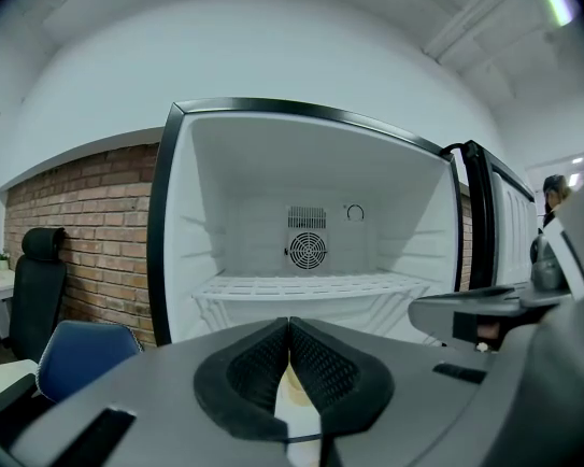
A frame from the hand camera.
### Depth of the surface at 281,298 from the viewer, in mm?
Roughly 183 mm from the viewpoint.

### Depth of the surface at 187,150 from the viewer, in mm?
Roughly 144 mm from the viewpoint.

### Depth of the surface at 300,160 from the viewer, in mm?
Roughly 234 mm from the viewpoint.

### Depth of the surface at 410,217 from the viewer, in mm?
Roughly 281 mm from the viewpoint.

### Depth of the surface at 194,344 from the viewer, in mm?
Roughly 62 mm from the viewpoint.

